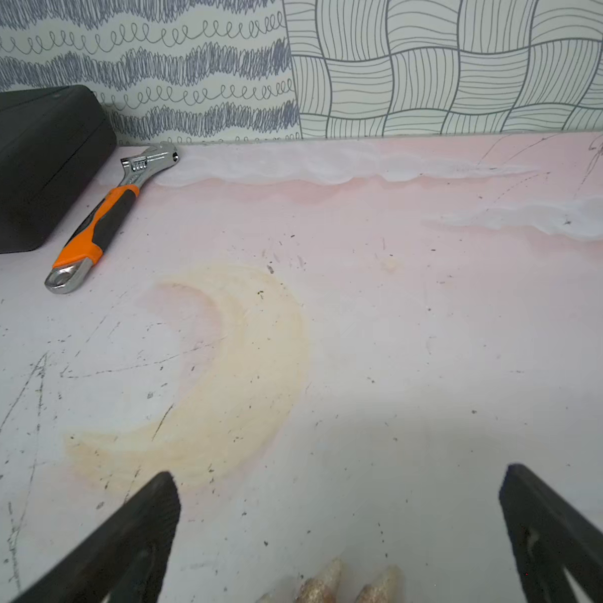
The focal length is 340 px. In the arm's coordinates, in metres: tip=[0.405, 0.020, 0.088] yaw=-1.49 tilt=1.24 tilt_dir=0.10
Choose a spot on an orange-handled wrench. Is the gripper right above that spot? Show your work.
Orange-handled wrench: pixel (90, 239)
Going straight down, the gripper lands at: (346, 543)
Error right in the picture ≈ -0.201 m
Error up in the picture ≈ 0.185 m
Picture right, in the arm's axes = (cos(yaw), sin(yaw)) = (cos(-1.49), sin(-1.49)) = (0.081, -0.997)
Picture up, in the arm's axes = (-sin(yaw), cos(yaw)) = (0.997, 0.081)
Move = error right · picture right + error up · picture up = -0.201 · (0.081, -0.997) + 0.185 · (0.997, 0.081) = (0.168, 0.215) m
New position = tip + move = (0.405, 0.020) + (0.168, 0.215) = (0.573, 0.235) m
Length of the move = √(0.168² + 0.215²) = 0.273 m
Lined up (within 0.02 m)? 0.273 ≥ 0.02, so no
